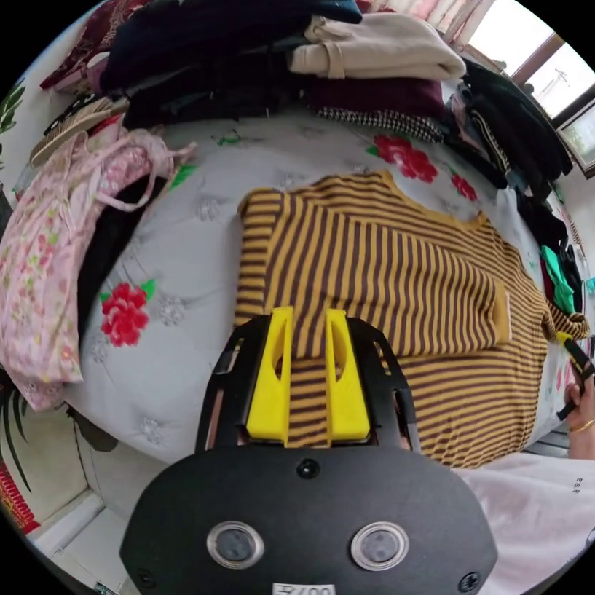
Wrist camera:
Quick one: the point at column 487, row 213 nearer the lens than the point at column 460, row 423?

No.

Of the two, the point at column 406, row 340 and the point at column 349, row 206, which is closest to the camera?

The point at column 406, row 340.

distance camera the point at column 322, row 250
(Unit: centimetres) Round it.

23 centimetres.

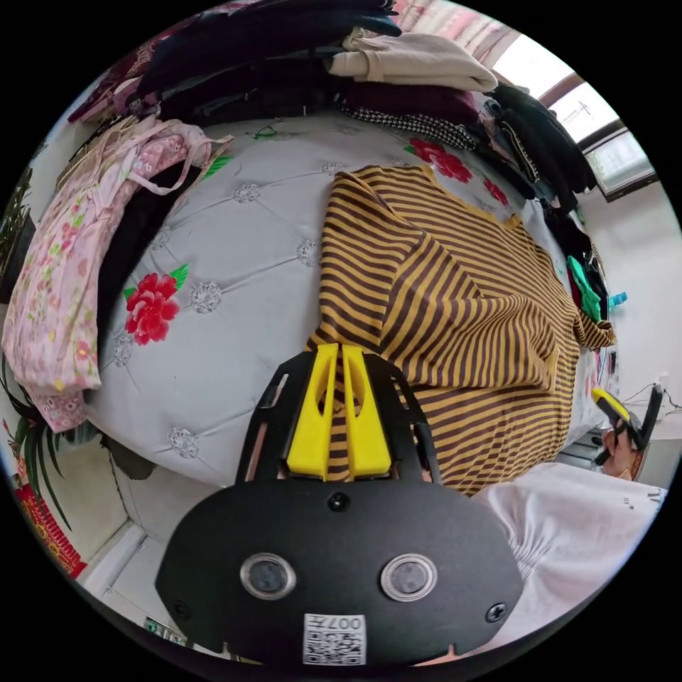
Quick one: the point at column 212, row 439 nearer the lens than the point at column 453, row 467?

Yes.

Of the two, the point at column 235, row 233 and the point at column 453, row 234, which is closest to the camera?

The point at column 235, row 233.

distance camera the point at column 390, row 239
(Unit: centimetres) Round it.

20 centimetres.

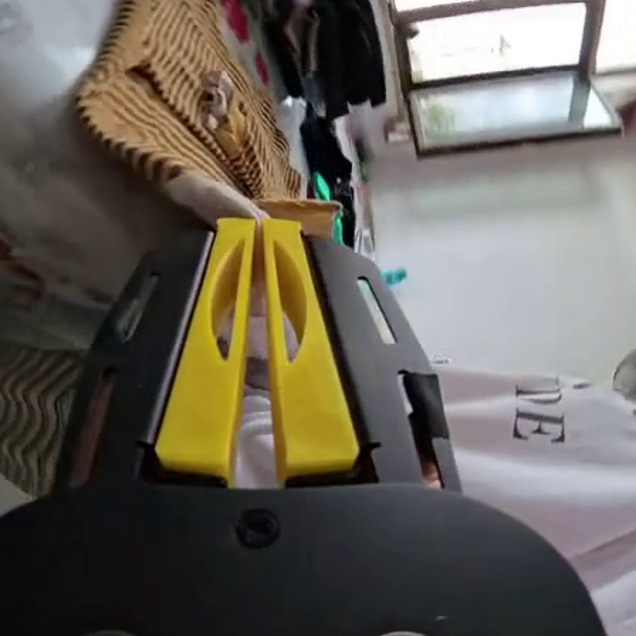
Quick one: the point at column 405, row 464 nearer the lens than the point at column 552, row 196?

Yes.

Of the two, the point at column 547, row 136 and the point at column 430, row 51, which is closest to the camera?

The point at column 430, row 51.

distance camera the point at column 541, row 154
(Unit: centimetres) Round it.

258 centimetres.

